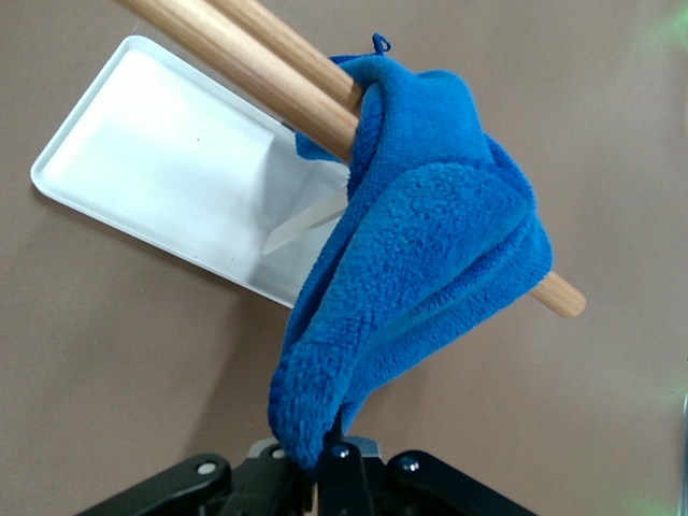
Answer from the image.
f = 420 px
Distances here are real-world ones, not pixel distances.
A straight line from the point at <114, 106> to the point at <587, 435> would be 18.0 inches long.
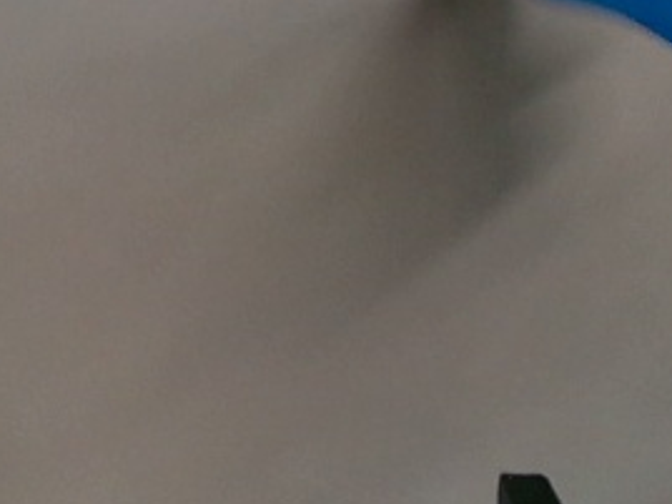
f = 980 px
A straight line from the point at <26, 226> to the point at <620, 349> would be 15.2 inches long.
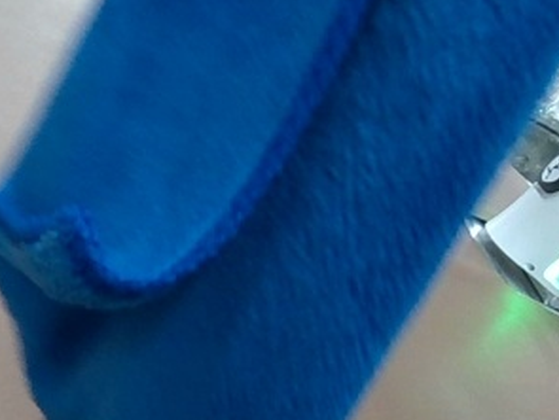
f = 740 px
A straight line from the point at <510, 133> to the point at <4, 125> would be 19.6 inches long.
